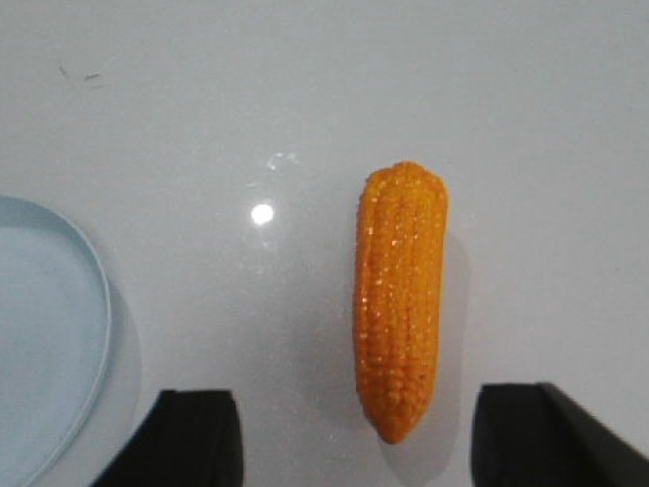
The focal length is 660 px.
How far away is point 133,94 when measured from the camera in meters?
0.43

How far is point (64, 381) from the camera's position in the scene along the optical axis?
1.137 ft

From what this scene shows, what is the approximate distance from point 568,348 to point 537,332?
16 millimetres

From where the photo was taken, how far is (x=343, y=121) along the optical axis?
1.317 ft

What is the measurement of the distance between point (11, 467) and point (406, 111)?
28.7 cm

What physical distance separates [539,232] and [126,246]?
231 mm

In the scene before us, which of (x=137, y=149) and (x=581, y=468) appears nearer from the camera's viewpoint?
(x=581, y=468)

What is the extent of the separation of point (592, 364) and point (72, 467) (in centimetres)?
25.9

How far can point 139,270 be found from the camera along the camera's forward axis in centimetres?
37.2

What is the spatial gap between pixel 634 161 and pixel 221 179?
23.5 cm

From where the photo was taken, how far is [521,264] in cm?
34.6

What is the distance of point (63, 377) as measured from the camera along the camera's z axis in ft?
1.14

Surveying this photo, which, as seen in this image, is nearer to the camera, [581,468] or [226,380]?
[581,468]

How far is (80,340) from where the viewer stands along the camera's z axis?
1.169 ft

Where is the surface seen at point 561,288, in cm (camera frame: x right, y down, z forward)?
(12.2, 2.3, 33.7)

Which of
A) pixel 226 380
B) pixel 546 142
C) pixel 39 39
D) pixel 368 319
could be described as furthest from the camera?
pixel 39 39

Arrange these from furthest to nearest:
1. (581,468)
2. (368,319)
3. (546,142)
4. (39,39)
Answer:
(39,39) → (546,142) → (368,319) → (581,468)

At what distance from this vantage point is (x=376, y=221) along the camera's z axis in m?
0.32

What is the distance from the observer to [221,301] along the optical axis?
0.36 meters

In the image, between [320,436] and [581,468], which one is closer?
[581,468]

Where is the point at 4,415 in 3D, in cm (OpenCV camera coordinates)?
(-16.3, 8.8, 34.2)

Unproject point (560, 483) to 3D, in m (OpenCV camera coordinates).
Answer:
(0.032, 0.032, 0.088)

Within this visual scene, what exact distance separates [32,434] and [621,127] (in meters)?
0.36
